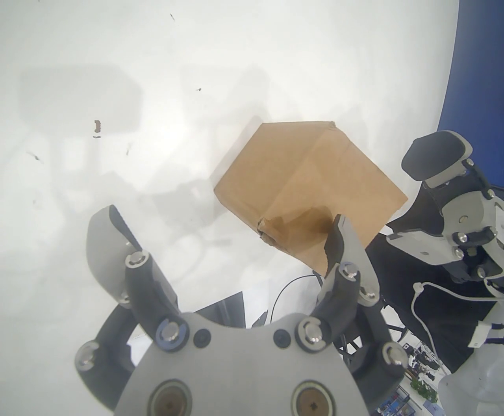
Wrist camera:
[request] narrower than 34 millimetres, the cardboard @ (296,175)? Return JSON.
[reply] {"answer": false}
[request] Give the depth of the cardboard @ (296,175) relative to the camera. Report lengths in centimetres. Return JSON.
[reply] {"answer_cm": 10.9}
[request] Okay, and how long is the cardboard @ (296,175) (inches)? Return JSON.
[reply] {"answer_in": 4.9}
